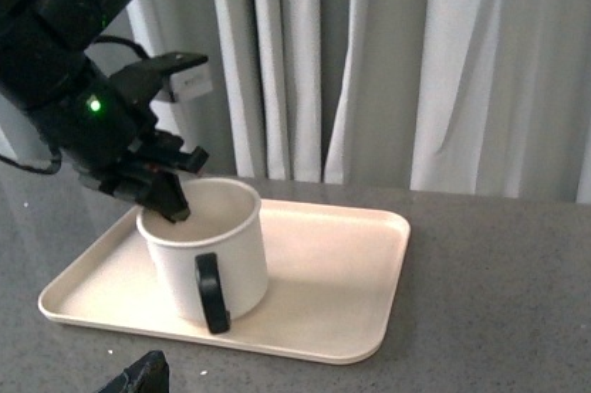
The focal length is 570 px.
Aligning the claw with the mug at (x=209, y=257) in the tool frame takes 12cm left and 14cm down.
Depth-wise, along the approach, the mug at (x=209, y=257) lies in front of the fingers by 27cm.
